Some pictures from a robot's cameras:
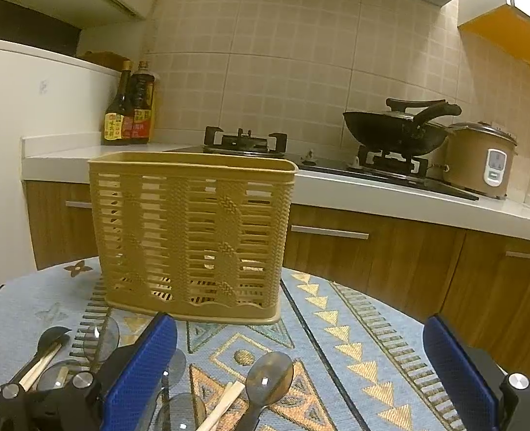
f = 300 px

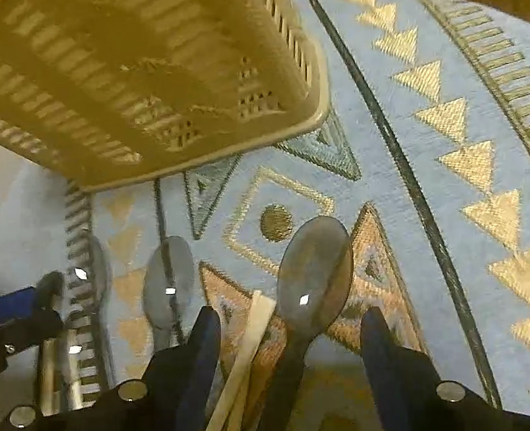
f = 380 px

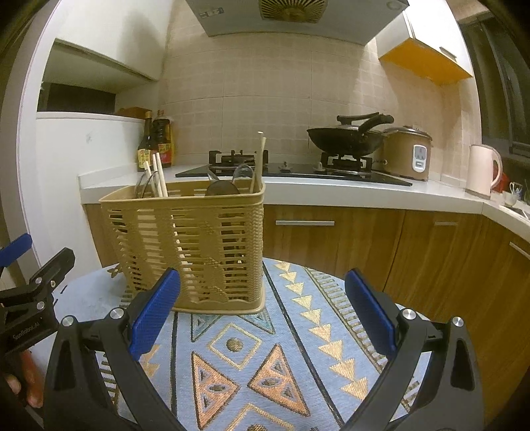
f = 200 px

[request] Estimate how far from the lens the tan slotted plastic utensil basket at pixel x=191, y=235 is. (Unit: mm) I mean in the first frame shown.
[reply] ~243 mm
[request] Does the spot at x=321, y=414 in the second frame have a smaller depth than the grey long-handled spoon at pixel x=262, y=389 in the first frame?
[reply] Yep
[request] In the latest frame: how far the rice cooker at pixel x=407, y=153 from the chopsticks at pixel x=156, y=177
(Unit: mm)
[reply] ~948 mm
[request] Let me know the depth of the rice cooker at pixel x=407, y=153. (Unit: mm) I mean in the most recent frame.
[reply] ~713 mm
